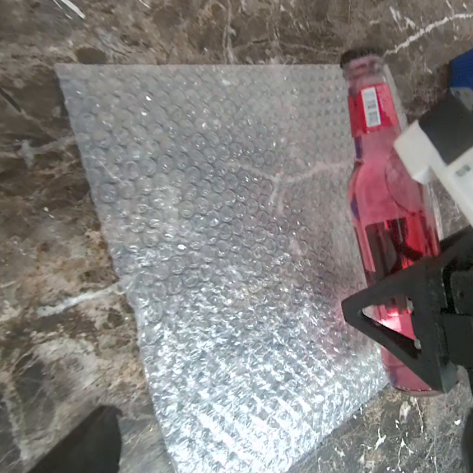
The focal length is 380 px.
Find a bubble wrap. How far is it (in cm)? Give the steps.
Position in the image: (218, 150)
Edges: (197, 66), (309, 450)
Size in the image = √((309 − 197)² + (450 − 66)²) = 400 px
Real size ≈ 25.6 cm
Distance from the camera = focal length × real size ÷ size in the image = 380 × 25.6 ÷ 400 = 24.3 cm
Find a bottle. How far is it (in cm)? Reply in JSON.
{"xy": [386, 196], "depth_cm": 23.0}
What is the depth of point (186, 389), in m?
0.215
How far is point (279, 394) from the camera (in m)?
0.251
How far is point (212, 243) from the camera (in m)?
0.242
